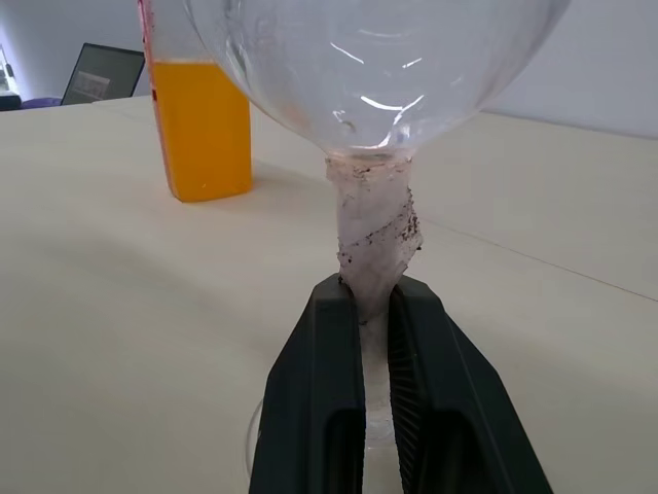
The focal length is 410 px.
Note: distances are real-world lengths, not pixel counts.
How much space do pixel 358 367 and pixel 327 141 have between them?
0.148 ft

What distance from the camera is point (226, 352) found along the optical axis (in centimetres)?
17.3

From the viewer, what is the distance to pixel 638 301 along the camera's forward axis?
8.48 inches

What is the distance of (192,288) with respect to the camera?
0.703 feet

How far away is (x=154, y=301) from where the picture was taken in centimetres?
20.5

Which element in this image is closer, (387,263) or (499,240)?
(387,263)

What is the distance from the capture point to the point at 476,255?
0.825 feet

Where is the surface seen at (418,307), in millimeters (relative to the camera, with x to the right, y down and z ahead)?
(18, 11, 76)

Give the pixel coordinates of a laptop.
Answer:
(99, 72)

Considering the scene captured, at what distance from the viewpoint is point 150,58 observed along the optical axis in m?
0.27

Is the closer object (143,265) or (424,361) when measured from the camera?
(424,361)

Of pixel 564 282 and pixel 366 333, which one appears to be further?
pixel 564 282

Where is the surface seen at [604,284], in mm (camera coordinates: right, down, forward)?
(160, 21, 229)

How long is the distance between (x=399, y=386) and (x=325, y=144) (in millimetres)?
50

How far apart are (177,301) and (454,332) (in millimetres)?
165

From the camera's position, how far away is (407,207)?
0.08 metres

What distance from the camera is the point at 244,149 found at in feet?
1.06
